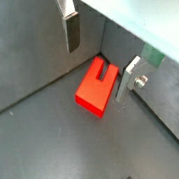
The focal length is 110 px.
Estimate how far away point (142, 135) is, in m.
0.21
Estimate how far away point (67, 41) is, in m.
0.15
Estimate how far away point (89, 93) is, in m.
0.23
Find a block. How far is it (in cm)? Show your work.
Position in the image: (95, 87)
Opposite edges: (83, 78), (110, 93)
Size in the image = √((110 − 83)² + (93 − 78)²) = 31 px
Real size ≈ 6.3 cm
Distance = focal length × real size / size in the image = 110 × 6.3 / 31 = 22.4 cm
